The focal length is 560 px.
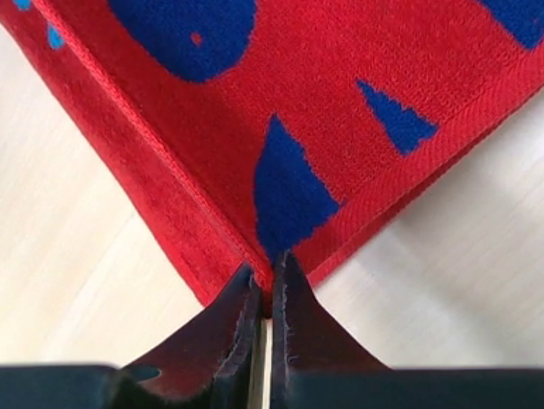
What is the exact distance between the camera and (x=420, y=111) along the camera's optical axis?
0.167 metres

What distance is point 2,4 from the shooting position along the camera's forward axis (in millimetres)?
241

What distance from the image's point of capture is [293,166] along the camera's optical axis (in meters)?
0.185

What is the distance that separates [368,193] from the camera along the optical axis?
0.577 feet

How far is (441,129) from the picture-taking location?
6.48 inches

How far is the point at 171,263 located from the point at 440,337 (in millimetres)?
111

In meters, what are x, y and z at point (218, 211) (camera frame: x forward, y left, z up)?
(0.186, 0.018, -0.002)

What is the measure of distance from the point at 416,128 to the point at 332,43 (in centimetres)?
3.8

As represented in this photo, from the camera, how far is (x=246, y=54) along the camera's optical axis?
18.9 centimetres

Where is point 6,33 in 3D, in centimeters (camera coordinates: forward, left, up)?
(25.6, 12.1, 7.8)

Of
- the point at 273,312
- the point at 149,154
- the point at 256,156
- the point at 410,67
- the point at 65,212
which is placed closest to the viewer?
the point at 273,312

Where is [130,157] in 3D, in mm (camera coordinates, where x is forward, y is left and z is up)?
(224, 56, 19)

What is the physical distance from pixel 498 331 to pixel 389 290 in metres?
0.037

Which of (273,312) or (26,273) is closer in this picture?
(273,312)

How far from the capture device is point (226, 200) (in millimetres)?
190

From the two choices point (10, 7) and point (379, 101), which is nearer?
point (379, 101)

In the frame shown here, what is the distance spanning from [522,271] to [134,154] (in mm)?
147

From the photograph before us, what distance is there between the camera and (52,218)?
26.3 centimetres

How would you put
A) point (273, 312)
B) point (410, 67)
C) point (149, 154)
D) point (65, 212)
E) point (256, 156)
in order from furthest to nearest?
point (65, 212) → point (149, 154) → point (256, 156) → point (410, 67) → point (273, 312)

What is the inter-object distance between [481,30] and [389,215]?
0.205 ft

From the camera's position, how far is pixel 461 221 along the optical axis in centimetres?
17.4

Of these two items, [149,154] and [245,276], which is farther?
[149,154]

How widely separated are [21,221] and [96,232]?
0.158ft
